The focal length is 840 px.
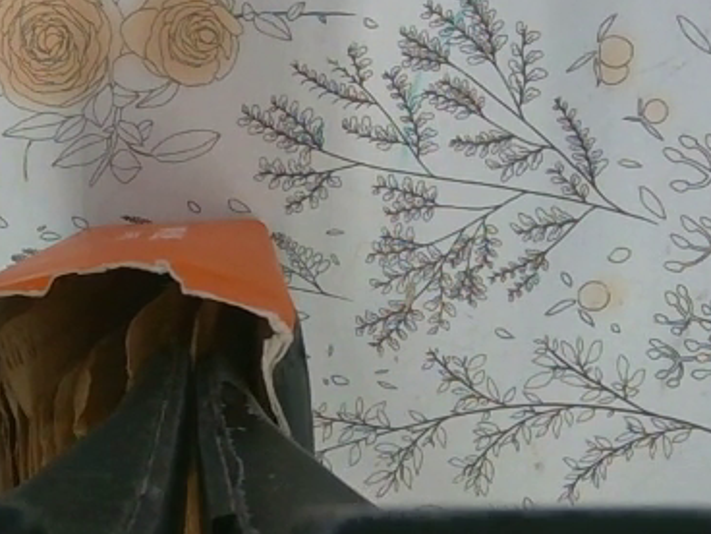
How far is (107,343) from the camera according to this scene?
0.15 metres

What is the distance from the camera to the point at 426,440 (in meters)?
0.26

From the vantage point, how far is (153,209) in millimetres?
242

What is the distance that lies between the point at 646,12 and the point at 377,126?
0.261ft

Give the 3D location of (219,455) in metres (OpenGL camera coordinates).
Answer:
(-0.016, -0.022, -0.094)

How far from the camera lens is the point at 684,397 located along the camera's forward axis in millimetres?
269

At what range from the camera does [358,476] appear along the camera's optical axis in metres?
0.26

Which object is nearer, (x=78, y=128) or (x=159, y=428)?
(x=159, y=428)

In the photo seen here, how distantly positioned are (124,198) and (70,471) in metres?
0.17

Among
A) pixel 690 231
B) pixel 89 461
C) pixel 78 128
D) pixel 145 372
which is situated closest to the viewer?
pixel 89 461

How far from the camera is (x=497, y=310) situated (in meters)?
0.26

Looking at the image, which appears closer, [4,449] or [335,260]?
[4,449]

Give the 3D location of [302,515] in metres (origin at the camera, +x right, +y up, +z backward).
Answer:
(-0.005, -0.023, -0.078)

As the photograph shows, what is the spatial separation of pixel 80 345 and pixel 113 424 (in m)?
0.05

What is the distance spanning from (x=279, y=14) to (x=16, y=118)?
0.08m

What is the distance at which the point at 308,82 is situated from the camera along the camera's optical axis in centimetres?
24.2

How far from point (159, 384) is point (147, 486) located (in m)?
0.04

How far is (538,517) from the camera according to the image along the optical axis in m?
0.04

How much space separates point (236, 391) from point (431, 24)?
0.515ft

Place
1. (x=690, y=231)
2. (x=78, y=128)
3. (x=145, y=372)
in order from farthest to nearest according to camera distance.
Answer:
(x=690, y=231) > (x=78, y=128) > (x=145, y=372)

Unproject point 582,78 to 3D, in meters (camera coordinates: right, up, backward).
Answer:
(0.062, 0.053, -0.251)

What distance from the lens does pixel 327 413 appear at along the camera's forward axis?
258 millimetres

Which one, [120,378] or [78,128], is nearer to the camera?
[120,378]
